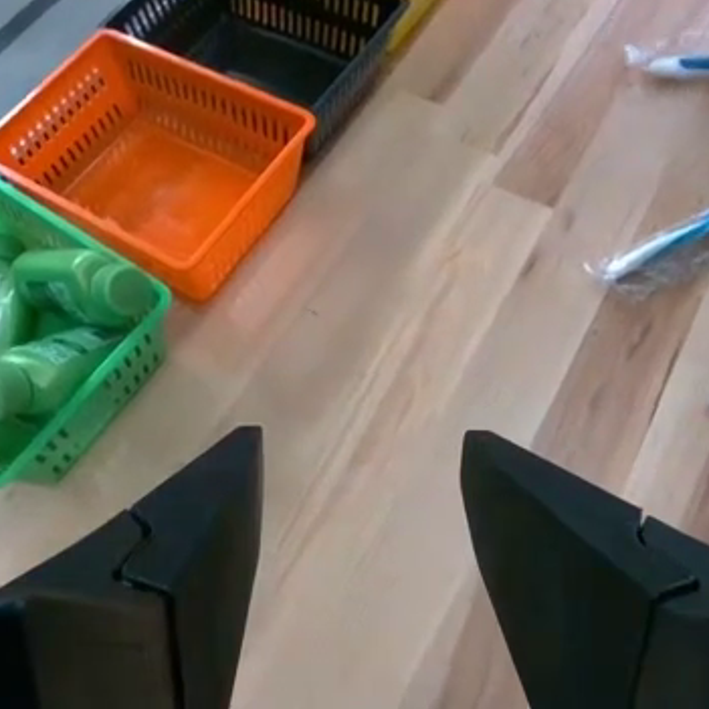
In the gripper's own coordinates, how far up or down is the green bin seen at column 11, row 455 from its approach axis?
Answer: down by 85 mm
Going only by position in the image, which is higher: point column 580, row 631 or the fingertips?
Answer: the fingertips
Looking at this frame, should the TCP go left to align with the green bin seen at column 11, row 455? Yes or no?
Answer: yes
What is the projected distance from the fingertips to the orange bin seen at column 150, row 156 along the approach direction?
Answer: 327 mm
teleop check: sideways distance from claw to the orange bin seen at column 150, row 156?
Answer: left by 107 mm
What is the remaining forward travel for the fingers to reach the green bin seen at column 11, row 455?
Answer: 160 mm
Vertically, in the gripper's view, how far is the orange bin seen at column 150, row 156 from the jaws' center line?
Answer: up by 33 mm
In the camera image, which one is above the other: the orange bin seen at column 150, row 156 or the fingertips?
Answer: the orange bin seen at column 150, row 156
